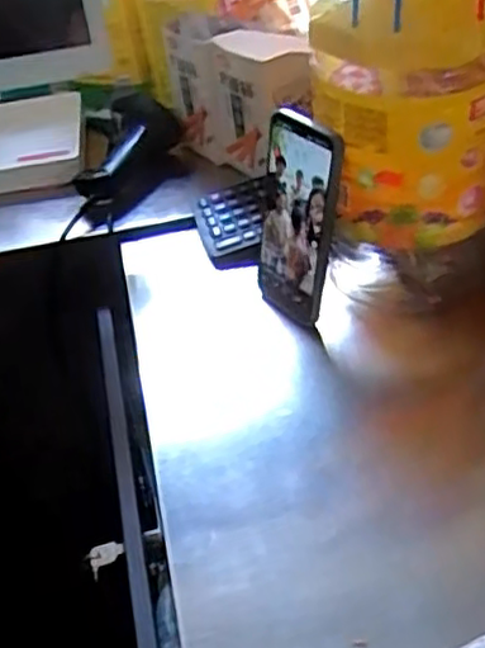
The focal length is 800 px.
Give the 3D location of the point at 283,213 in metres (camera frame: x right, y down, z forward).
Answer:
(0.032, -0.087, 0.632)

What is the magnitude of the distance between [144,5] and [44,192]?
22.6cm

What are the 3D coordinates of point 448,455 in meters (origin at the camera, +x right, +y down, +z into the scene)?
(0.194, 0.123, 0.748)

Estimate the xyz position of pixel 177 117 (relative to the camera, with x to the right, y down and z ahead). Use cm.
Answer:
(-6.7, -21.5, 83.9)

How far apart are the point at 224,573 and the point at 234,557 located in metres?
0.012

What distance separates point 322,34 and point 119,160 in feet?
1.073

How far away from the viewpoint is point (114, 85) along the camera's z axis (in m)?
0.933

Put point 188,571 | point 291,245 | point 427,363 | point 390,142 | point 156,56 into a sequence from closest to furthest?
point 188,571 → point 390,142 → point 291,245 → point 427,363 → point 156,56

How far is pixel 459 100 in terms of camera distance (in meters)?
0.530

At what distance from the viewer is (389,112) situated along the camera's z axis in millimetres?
539

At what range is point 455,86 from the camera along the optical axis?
526 millimetres

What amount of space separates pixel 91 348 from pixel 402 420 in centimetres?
34.3

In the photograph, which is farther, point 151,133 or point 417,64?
point 151,133

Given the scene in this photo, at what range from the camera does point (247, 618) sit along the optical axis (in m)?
0.463

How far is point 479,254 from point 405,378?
137 millimetres

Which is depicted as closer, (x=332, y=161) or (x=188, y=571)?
(x=188, y=571)

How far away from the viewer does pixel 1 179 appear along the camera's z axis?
82.8 cm

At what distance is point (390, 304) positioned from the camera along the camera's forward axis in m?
0.691

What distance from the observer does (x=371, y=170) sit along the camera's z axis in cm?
57.0

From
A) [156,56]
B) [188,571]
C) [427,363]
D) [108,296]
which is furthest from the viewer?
[156,56]

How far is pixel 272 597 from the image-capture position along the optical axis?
18.54 inches

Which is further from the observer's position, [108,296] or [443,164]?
[108,296]

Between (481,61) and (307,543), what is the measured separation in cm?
33.5
